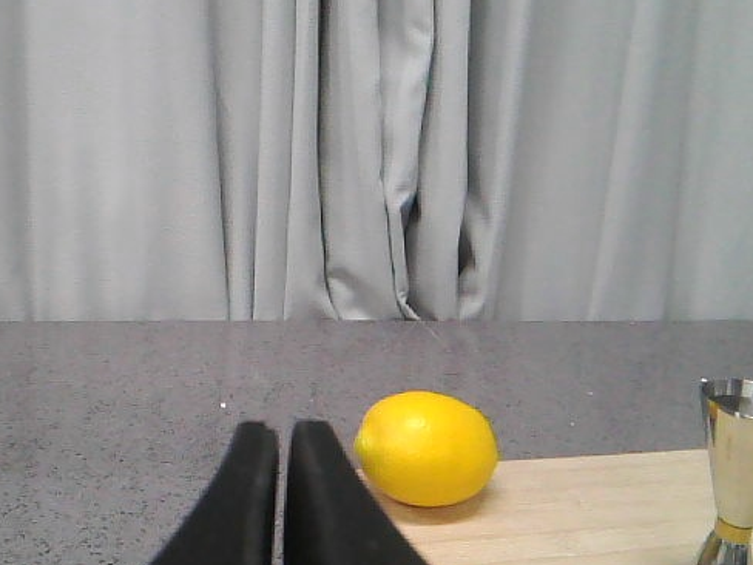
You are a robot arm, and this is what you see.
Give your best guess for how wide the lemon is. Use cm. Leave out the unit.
7.7
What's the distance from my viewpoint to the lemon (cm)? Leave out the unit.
41.2
